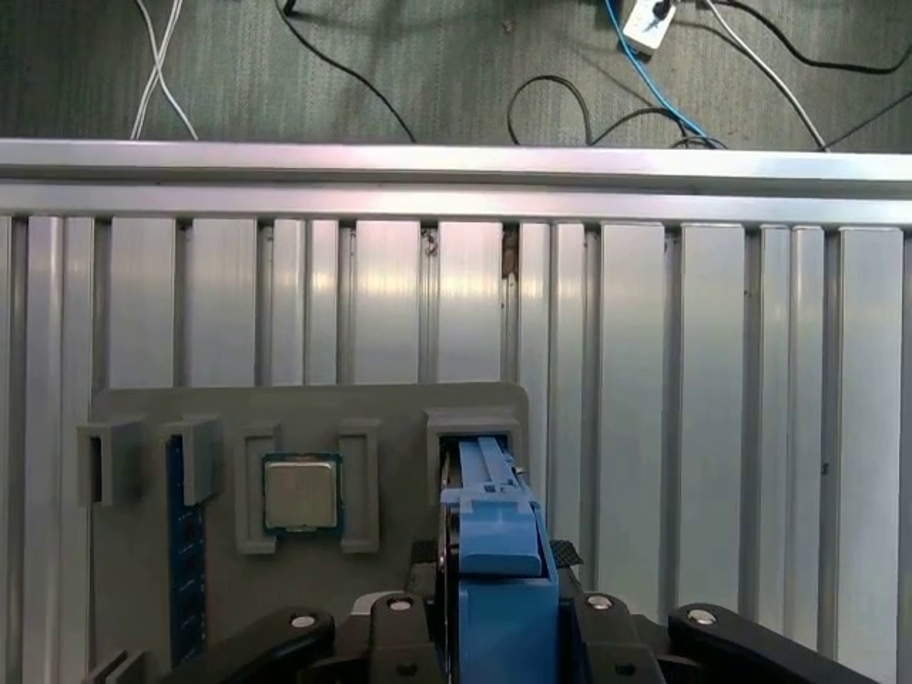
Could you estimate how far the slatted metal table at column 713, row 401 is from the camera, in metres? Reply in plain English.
The estimated depth of the slatted metal table at column 713, row 401 from the camera is 0.278 metres.
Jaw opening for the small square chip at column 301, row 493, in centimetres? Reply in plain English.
Measured across, the small square chip at column 301, row 493 comes to 3.5 centimetres.
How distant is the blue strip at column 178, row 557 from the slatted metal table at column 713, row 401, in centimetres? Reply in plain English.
In the real scene, the slatted metal table at column 713, row 401 and the blue strip at column 178, row 557 are separated by 25.9 centimetres, point to point.
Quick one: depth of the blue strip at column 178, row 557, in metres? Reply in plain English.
The blue strip at column 178, row 557 sits 0.245 metres from the camera.
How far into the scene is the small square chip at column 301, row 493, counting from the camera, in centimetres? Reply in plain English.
In camera coordinates, the small square chip at column 301, row 493 has a depth of 25.4 centimetres.
